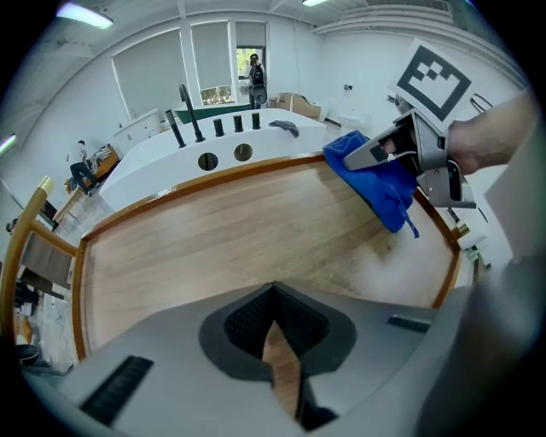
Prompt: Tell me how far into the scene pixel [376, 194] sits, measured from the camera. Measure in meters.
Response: 0.139 meters.

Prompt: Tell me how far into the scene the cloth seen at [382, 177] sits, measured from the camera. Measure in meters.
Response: 0.137 meters.

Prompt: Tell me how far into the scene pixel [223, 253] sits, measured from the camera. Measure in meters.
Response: 0.122 meters.

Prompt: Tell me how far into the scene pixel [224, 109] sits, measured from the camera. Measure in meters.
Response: 1.535 meters.

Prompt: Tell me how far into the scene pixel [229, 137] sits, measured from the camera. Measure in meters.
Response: 0.581 meters.

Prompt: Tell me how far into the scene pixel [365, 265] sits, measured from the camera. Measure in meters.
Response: 0.116 meters.

